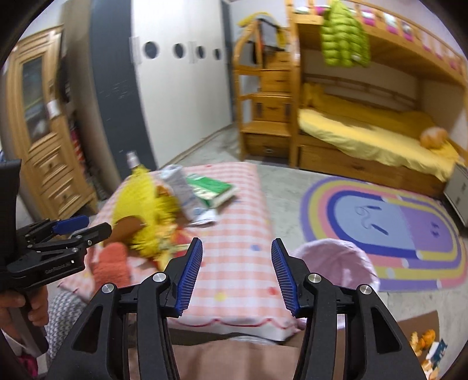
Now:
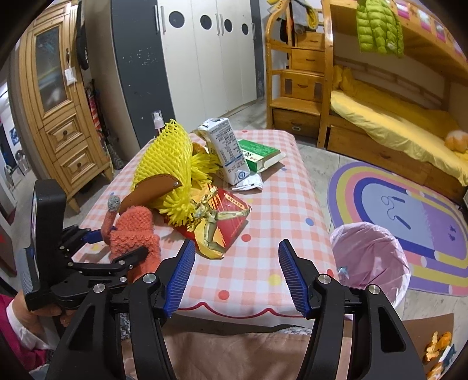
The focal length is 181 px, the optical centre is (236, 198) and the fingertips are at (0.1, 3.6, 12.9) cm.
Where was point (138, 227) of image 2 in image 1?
[115, 259]
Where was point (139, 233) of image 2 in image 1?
[116, 264]
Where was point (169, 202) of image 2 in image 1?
[139, 239]
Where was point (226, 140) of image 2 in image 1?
[181, 185]
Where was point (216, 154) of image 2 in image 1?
[174, 197]
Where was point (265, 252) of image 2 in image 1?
[214, 275]
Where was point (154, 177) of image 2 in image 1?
[126, 218]
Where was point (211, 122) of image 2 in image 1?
[167, 171]
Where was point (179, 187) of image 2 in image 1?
[146, 227]
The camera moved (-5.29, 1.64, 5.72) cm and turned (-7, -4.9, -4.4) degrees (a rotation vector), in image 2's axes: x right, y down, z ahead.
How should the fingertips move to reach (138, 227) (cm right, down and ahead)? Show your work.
Same point in image 1: (115, 259)
Lens distortion: too large to triangulate
Estimated depth ≈ 20.9 cm
Right of the camera ≈ -12.9 cm
Down from the camera ≈ 3.8 cm
Offset = (right, down, depth) - fingertips = (-12.9, 3.8, 20.9) - (0.1, 3.6, 12.9) = (-13.0, 0.2, 8.0) cm
Between the fingers? no
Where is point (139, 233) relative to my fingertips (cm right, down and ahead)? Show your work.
Same point in image 1: (116, 264)
Lens distortion: too large to triangulate
Estimated depth ≈ 20.1 cm
Right of the camera ≈ -12.1 cm
Down from the camera ≈ 4.4 cm
Offset = (right, down, depth) - fingertips = (-12.1, 4.4, 20.1) - (0.1, 3.6, 12.9) = (-12.2, 0.8, 7.2) cm
Between the fingers? no
